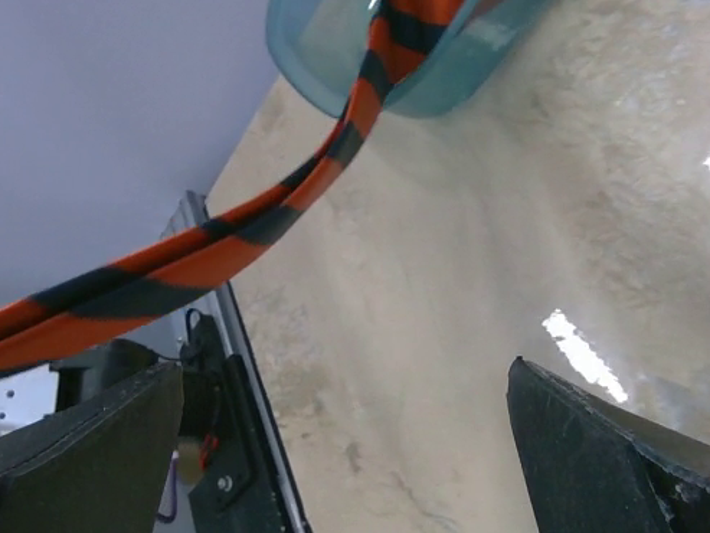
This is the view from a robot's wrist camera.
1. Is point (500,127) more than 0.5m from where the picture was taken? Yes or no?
no
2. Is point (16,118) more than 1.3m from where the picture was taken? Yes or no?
no
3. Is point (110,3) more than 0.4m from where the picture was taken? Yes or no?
yes
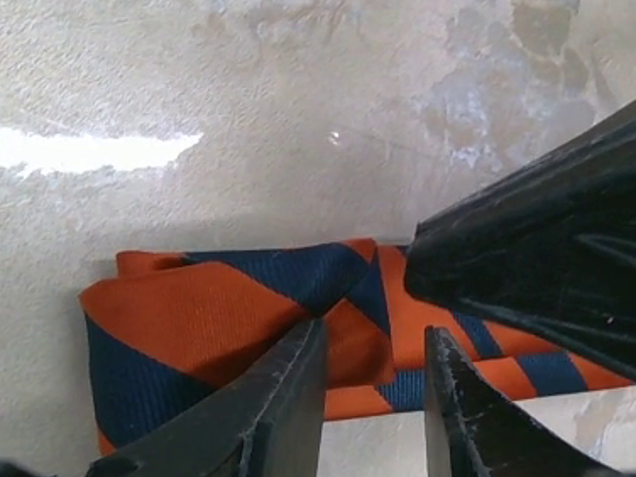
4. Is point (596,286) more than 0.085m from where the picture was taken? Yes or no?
yes
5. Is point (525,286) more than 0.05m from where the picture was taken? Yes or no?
yes
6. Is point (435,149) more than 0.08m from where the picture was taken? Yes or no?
yes
